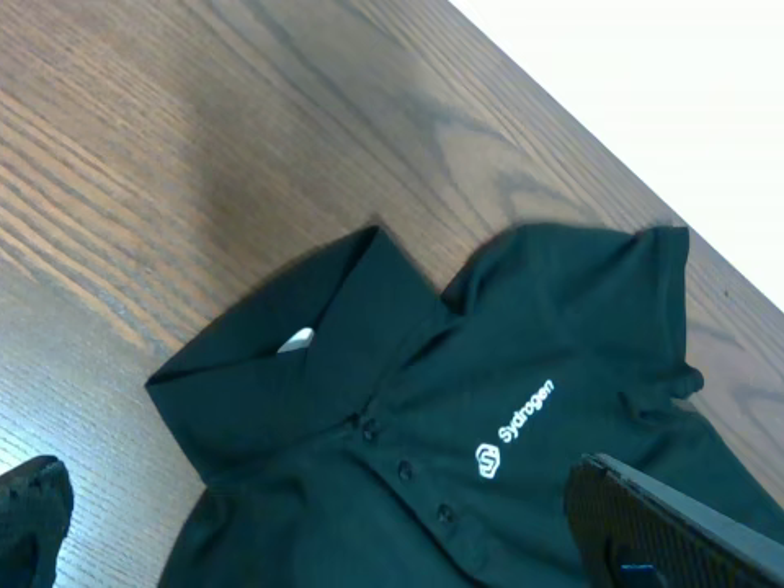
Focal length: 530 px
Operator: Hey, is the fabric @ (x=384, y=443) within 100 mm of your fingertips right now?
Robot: No
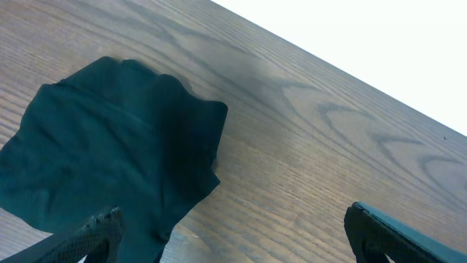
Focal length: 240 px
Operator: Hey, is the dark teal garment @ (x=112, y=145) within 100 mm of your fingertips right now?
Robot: No
